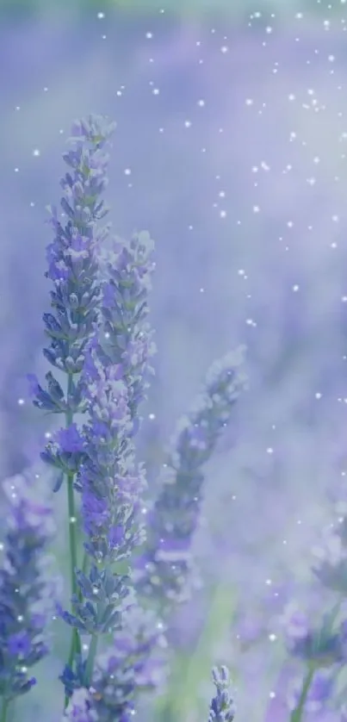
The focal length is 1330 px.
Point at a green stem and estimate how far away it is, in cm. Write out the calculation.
Location: (72, 539)
Endpoints: (65, 707), (70, 374)
Apparent size = sqrt((70 - 65)^2 + (707 - 374)^2) = 333 px
True size: about 7.5 cm
Depth = focal length * true size / apparent size = 1330 * 7.5 / 333 = 30.0 cm
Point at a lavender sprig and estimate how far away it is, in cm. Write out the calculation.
Location: (73, 301)
Endpoints: (69, 659), (90, 116)
Apparent size = sqrt((90 - 69)^2 + (659 - 116)^2) = 543 px
True size: about 11.9 cm
Depth = focal length * true size / apparent size = 1330 * 11.9 / 543 = 29.1 cm
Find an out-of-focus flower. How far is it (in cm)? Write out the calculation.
Location: (187, 486)
Endpoints: (153, 600), (241, 346)
Apparent size = sqrt((241 - 153)^2 + (600 - 346)^2) = 269 px
True size: about 6.1 cm
Depth = focal length * true size / apparent size = 1330 * 6.1 / 269 = 30.2 cm
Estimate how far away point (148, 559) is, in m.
0.306
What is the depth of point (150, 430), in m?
0.309
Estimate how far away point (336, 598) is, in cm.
31.0
